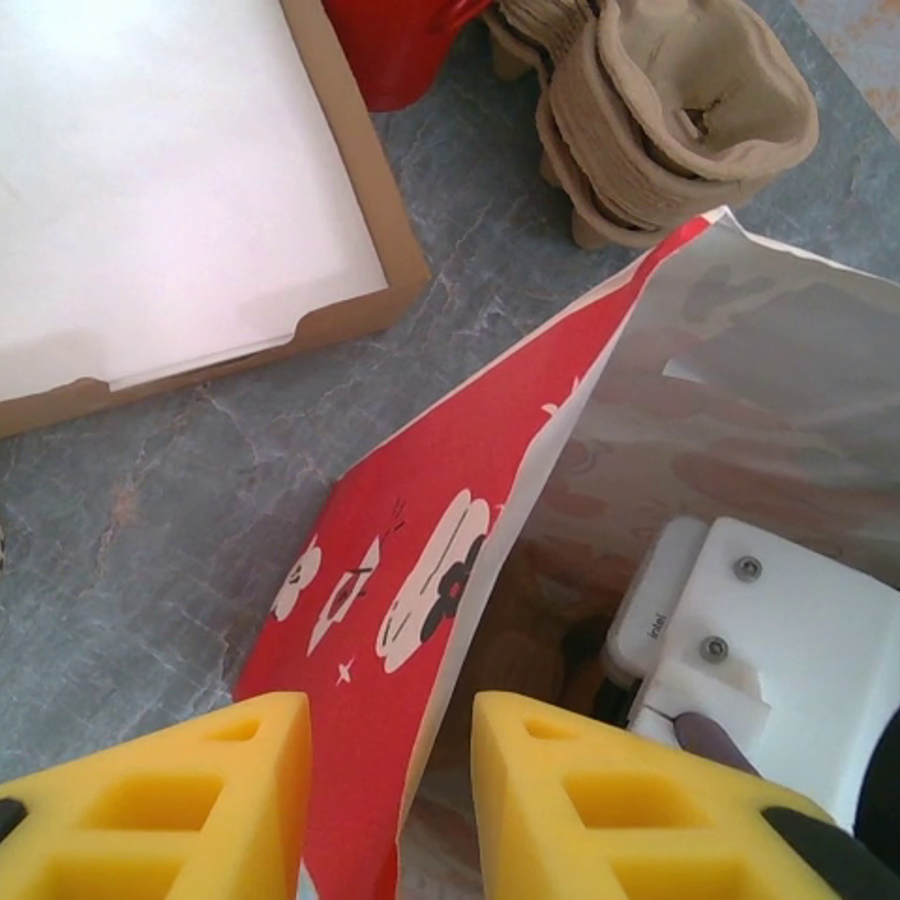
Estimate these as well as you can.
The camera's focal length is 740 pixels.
Q: how far are the fingertips from the cardboard tray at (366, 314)? Report lengths in centimeters.
Answer:
25.9 centimeters
Tell me how to nudge the arm so it's aiming right at the gift bag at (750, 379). Report lengths in centimeters.
Answer:
7.0 centimeters right / 2.2 centimeters up
Tell me whether the jaws would still fall short of the gift bag once pushed 10 centimeters along their axis.
Answer:
No
